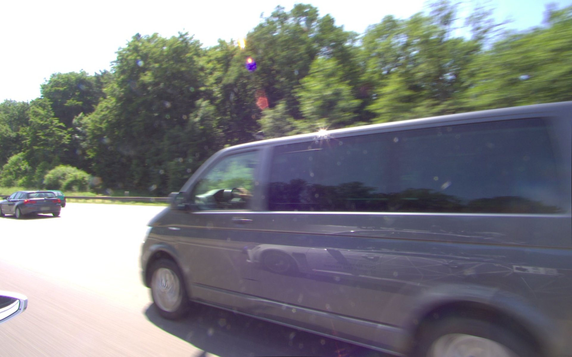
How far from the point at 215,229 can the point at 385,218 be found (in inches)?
65.8

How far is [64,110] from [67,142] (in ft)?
35.3

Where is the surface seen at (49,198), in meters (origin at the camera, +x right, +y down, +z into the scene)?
(-11.98, 0.69, 14.77)

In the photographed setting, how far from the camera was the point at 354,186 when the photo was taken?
227cm

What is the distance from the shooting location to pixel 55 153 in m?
64.9

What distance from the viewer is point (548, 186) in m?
1.59

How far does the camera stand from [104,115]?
4808cm

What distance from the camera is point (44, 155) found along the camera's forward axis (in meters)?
59.2

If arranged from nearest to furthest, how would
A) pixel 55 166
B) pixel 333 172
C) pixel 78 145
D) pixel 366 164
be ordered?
pixel 366 164, pixel 333 172, pixel 55 166, pixel 78 145

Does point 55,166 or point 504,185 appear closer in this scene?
point 504,185

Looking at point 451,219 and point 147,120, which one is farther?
point 147,120

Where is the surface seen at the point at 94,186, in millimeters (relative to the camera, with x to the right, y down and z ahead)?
(-32020, 369, 48786)

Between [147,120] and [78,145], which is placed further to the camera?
[78,145]

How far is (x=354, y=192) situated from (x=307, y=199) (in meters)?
0.89

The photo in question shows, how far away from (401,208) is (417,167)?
1.01 ft

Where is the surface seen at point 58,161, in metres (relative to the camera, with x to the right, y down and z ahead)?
(-42.82, -4.05, 54.93)

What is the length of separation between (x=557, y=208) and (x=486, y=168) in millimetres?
395

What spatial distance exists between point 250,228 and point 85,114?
79146 millimetres

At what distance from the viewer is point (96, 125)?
54127 millimetres

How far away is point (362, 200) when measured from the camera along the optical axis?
2184mm

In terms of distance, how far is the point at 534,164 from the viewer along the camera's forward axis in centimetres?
164

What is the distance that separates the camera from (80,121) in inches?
2382

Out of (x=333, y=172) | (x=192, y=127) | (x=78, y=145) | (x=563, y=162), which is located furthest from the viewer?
(x=78, y=145)
